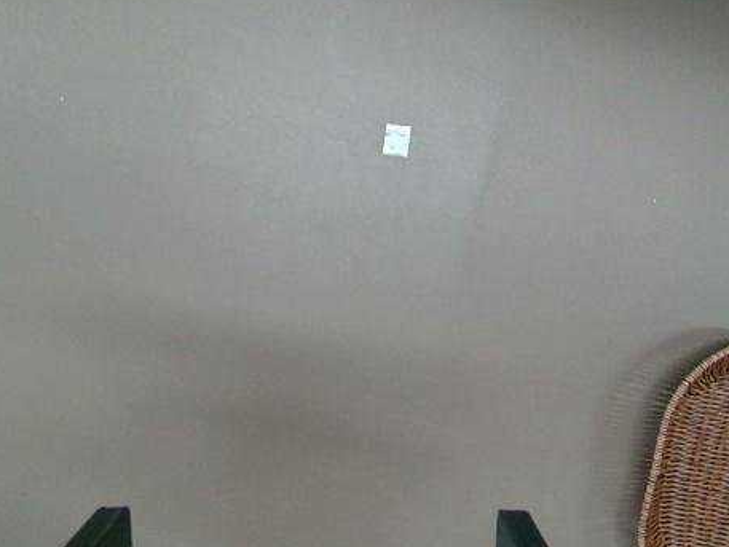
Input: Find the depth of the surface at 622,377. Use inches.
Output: 24.6
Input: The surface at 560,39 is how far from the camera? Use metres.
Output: 0.587
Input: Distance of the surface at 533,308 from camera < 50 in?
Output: Yes
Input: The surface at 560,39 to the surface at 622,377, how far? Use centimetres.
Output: 33.6
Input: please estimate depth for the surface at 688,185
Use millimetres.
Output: 608
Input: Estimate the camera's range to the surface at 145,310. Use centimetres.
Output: 59.7
